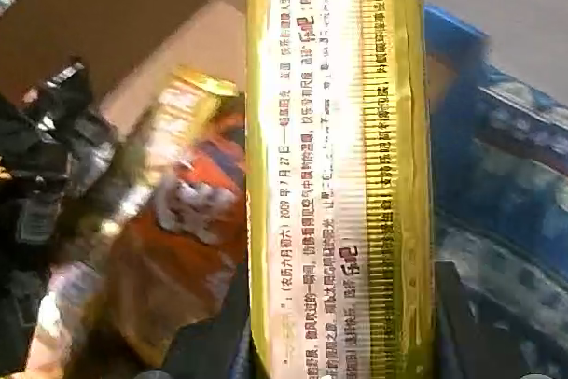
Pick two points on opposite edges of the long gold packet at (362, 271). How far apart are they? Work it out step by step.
True span ~ 3.0 cm
Edges: (250, 274), (430, 270)
Span in pixels = sqrt((430 - 250)**2 + (274 - 270)**2) = 180 px
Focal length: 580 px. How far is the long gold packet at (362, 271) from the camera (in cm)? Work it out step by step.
Depth = focal length * true span / span in pixels = 580 * 3.0 / 180 = 9.7 cm
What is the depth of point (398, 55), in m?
0.099
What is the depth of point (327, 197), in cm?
9.5
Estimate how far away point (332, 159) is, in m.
0.096
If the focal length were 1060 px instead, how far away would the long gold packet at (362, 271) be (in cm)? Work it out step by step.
Depth = focal length * true span / span in pixels = 1060 * 3.0 / 180 = 17.7 cm
